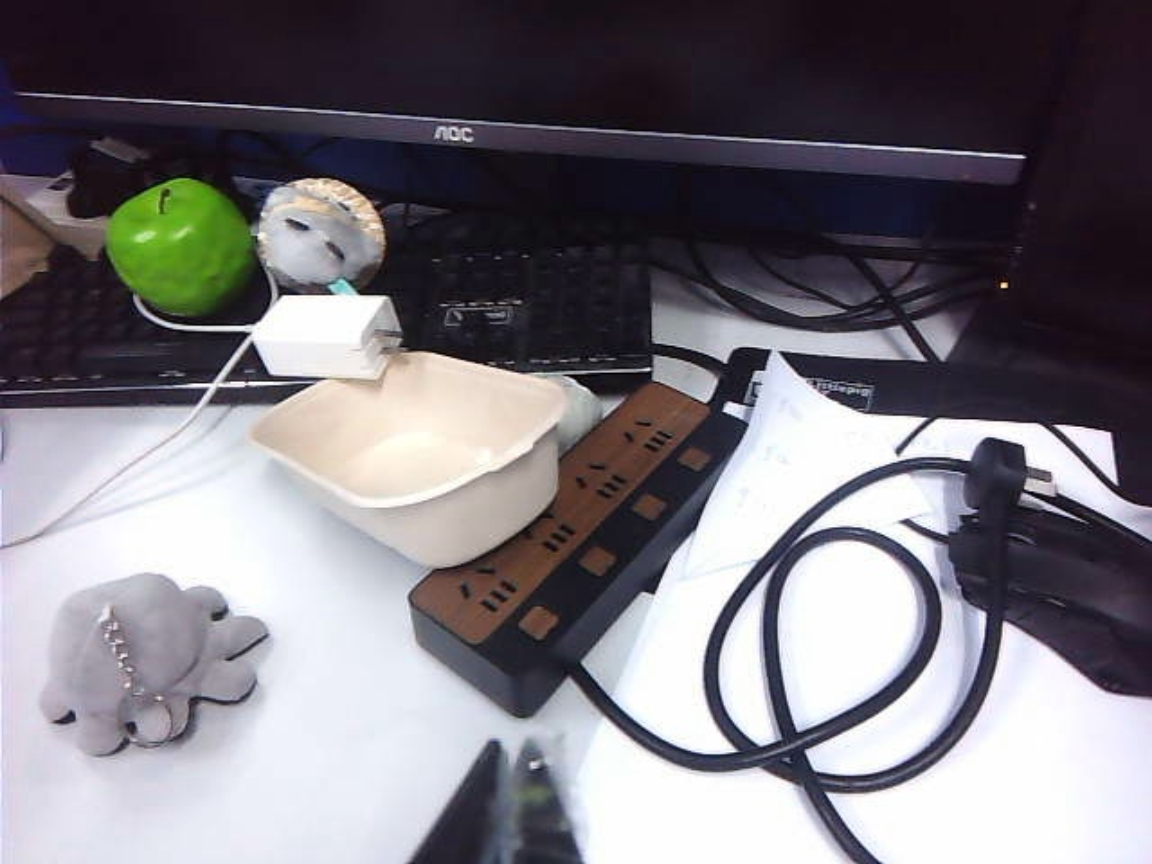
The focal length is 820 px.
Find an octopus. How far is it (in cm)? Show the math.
Position in the image: (146, 657)
Edge pixels: (133, 746), (173, 580)
Size in pixels = sqrt((173 - 133)^2 + (746 - 580)^2) = 171 px
Actual size: about 7.1 cm
Depth = focal length * actual size / size in pixels = 820 * 7.1 / 171 = 34.0 cm
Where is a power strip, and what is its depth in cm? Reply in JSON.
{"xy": [576, 542], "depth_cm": 38.9}
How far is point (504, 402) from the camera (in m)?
0.435
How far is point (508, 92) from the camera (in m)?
0.466
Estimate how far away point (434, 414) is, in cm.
48.1
